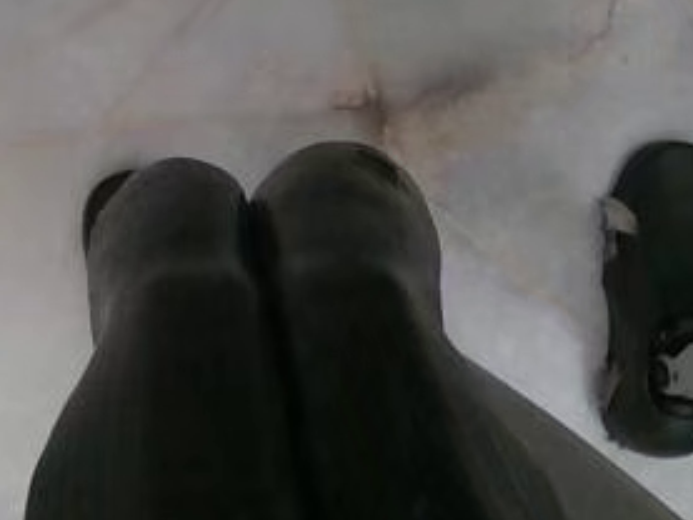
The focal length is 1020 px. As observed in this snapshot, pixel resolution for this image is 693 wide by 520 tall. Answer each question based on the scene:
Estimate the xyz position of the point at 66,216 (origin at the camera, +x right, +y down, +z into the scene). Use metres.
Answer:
(-0.170, -0.026, 0.599)

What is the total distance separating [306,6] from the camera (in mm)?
603

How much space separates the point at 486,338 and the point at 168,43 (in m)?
0.267

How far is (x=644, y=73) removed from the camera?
64.6 cm

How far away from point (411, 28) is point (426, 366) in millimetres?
567

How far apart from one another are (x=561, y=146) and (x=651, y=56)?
0.253 ft

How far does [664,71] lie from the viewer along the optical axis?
0.648 meters

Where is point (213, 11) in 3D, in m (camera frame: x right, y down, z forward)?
(-0.079, -0.149, 0.594)

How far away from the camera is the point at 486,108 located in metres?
0.632

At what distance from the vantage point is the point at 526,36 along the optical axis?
629 millimetres

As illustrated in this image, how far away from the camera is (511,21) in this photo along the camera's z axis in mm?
626

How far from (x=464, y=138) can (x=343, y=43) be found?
94mm

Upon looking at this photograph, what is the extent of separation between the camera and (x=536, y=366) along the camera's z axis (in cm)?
66.5

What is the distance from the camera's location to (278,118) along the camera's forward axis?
611 mm

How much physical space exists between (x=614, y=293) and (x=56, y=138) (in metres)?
0.352

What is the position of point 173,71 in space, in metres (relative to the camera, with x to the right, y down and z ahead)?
(-0.104, -0.114, 0.596)

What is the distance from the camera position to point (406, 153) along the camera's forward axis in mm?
628
